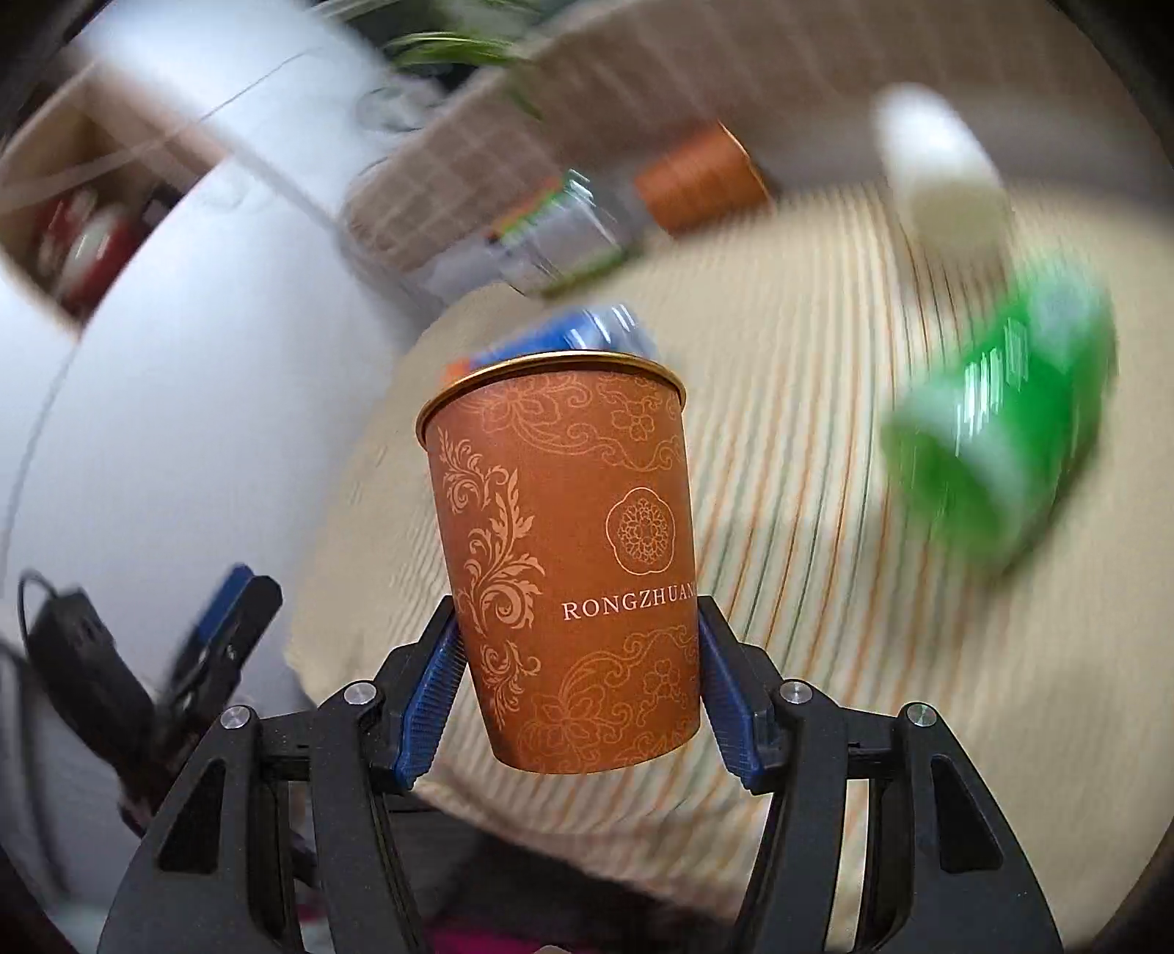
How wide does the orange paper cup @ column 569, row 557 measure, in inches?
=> about 2 in
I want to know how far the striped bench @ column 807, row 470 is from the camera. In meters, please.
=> about 0.18 m
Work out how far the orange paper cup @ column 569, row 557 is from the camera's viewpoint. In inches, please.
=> about 3 in
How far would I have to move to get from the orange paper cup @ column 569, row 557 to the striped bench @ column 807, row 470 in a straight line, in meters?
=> about 0.14 m
